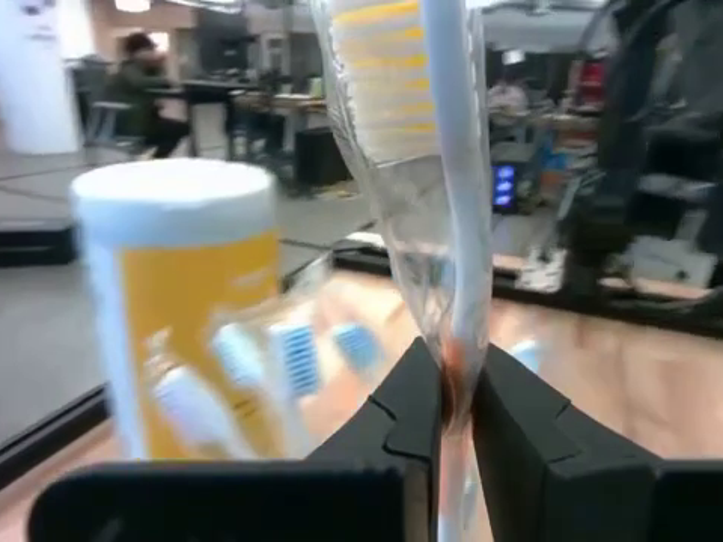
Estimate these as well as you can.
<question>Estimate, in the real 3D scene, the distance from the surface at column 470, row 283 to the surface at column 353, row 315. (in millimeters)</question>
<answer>approx. 516 mm</answer>
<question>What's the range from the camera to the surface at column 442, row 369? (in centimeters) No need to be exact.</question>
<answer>approx. 9 cm</answer>
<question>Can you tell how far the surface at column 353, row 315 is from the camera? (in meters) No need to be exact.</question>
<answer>approx. 0.61 m</answer>
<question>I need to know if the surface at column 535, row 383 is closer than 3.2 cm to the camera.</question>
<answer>no</answer>
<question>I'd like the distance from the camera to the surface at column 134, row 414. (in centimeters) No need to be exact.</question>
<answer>approx. 29 cm</answer>
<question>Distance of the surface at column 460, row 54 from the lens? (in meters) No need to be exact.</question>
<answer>approx. 0.09 m</answer>
